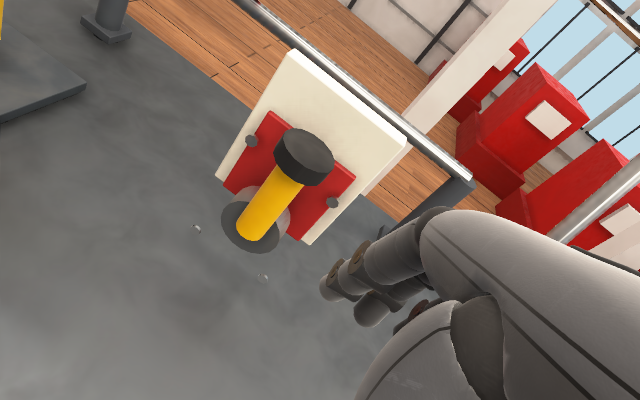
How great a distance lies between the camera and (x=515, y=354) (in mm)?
69

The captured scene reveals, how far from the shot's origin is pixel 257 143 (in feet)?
1.168

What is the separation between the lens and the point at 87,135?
48.2 centimetres

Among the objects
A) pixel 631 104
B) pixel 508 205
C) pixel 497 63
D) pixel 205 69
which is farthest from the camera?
pixel 631 104

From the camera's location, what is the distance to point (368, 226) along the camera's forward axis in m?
0.684

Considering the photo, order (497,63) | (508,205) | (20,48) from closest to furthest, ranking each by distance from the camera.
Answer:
1. (20,48)
2. (508,205)
3. (497,63)

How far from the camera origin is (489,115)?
3.688m

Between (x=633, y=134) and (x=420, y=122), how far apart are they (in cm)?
419.4

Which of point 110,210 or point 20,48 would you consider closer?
point 110,210

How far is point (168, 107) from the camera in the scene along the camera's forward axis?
23.37 inches

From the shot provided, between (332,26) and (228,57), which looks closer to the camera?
(228,57)

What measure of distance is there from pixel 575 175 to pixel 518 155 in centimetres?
63.2

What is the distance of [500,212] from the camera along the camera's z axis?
127.70 inches

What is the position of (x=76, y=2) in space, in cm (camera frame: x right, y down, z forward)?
(-37.7, -30.6, 62.9)

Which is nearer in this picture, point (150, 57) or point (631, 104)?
point (150, 57)

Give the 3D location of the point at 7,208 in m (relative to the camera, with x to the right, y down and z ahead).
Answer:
(-0.292, 0.008, 0.380)

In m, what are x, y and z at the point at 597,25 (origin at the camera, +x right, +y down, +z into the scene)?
(2.814, -1.769, 4.115)

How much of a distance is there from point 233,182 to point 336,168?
0.108 metres

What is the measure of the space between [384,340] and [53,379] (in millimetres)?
371

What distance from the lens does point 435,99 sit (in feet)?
5.397

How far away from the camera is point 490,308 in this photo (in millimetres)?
81

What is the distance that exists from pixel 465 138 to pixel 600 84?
196.6 cm

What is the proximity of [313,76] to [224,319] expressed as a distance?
0.268 meters
